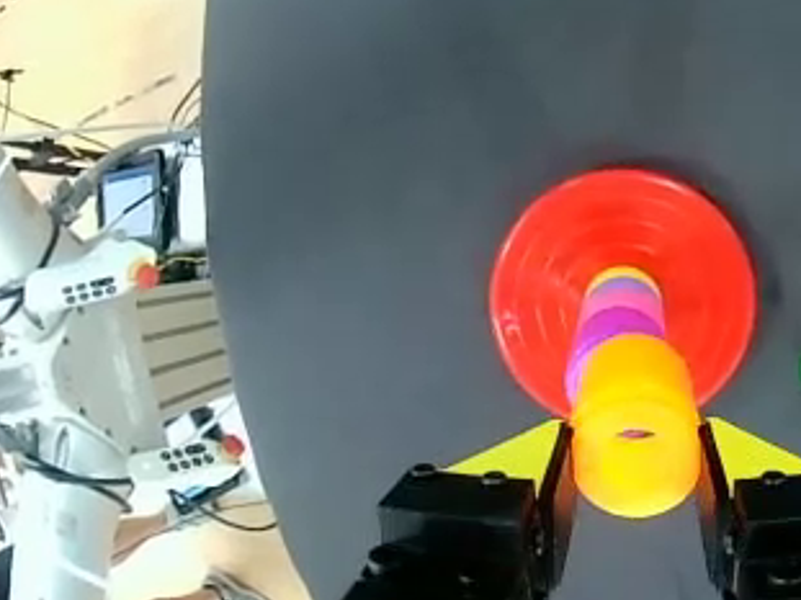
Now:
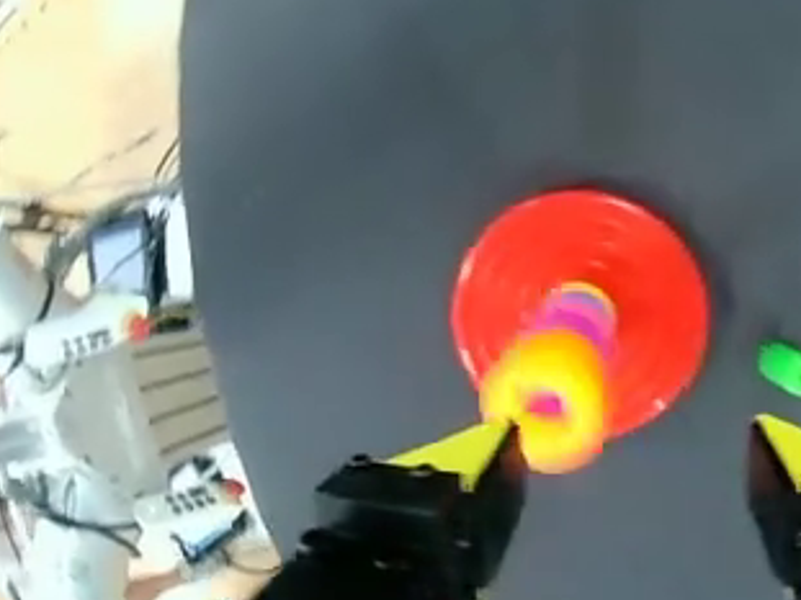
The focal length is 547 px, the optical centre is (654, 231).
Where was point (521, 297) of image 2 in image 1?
[565, 279]
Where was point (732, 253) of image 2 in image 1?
[783, 247]
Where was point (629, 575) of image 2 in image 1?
[646, 571]
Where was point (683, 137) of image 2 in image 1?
[742, 123]
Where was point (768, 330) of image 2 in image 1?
out of view
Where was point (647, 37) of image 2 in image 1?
[711, 16]
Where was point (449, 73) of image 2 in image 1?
[499, 36]
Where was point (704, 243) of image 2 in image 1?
[756, 234]
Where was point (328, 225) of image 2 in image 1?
[357, 187]
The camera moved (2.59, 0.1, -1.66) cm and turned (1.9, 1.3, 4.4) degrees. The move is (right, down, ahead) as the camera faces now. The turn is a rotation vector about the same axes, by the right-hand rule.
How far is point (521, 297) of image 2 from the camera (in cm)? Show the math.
Same point in image 1: (565, 279)
Lens distortion: small
Corrected for the turn = (565, 279) rotated by (-1.9, -1.3, -4.4) degrees = (557, 305)
Shift in x = 557 - 521 = 36 px
Pixels from centre = 557 - 654 = -97 px
Depth = (focal length * move right - pixels from centre * move ahead) / shift = (547 * 2.59 - (-97) * (-1.66)) / 36 = (1416.73 - 161.02) / 36 = 1255.71 / 36 = 34.9 cm
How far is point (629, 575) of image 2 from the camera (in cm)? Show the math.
Same point in image 1: (646, 571)
Lens distortion: too large to triangulate
Depth by eye ≈ 36.3 cm
